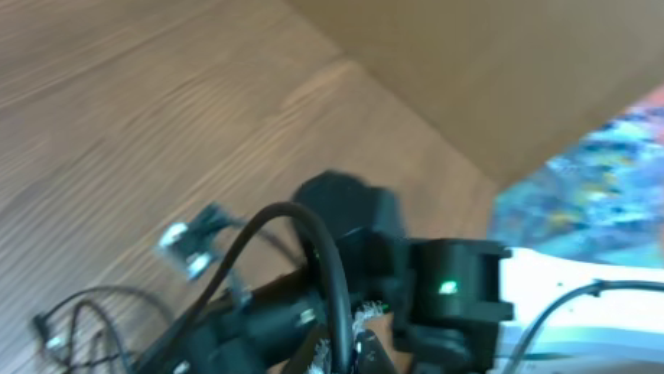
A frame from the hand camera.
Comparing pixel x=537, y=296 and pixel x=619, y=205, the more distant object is pixel x=619, y=205.
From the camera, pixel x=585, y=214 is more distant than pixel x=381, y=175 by 6 inches.
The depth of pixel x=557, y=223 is 40 inches.
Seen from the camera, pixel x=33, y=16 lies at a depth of 25 inches.
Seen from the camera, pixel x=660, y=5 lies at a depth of 27 inches.
